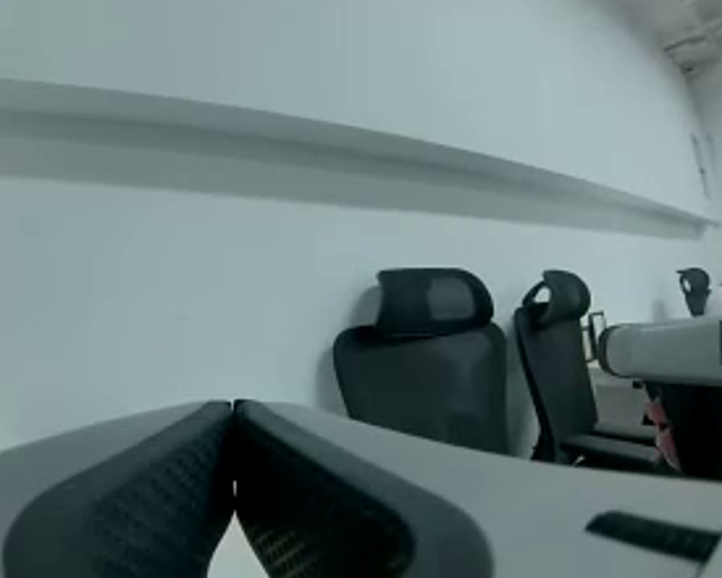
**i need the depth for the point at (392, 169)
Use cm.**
approximately 119.2cm

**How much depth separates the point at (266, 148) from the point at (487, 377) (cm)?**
approximately 22.9cm

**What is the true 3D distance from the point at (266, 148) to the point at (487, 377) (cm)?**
approximately 87.8cm

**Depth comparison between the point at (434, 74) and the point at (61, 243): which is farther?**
the point at (434, 74)

